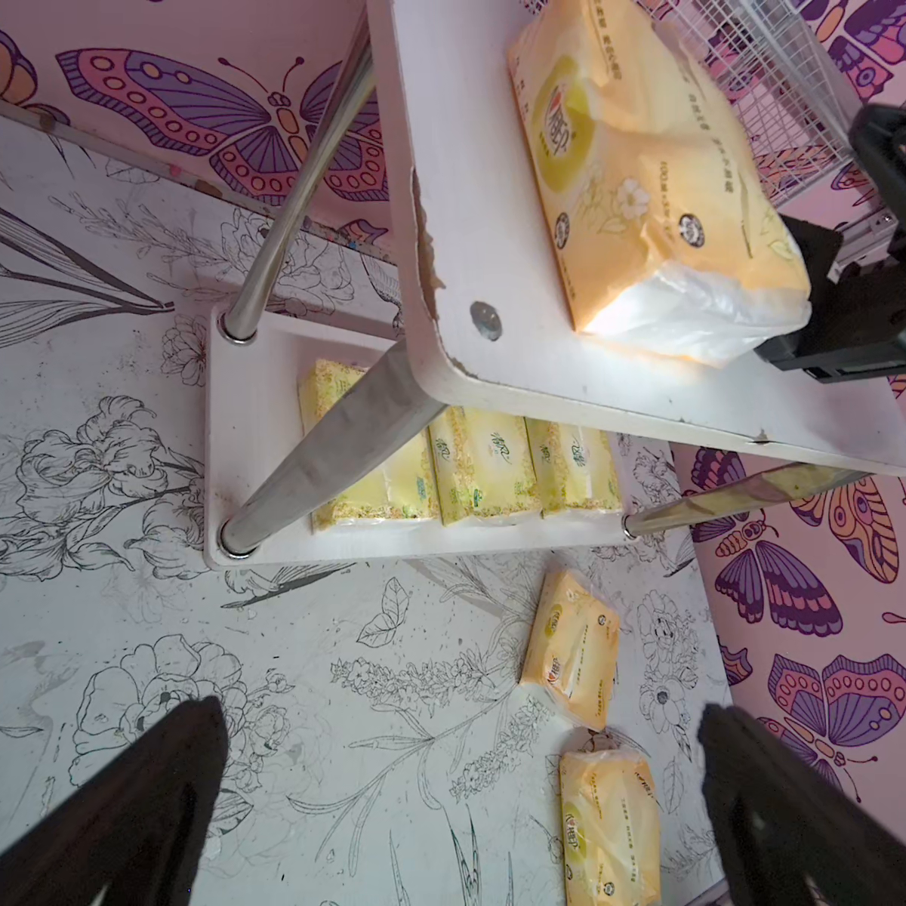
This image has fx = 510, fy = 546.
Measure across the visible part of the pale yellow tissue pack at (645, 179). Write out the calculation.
Real size: about 8.0 cm
Edges: (542, 207), (750, 151)
Apparent size = sqrt((750 - 542)^2 + (207 - 151)^2) = 215 px
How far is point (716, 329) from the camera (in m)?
0.184
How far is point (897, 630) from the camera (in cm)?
64.2
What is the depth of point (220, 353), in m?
0.392
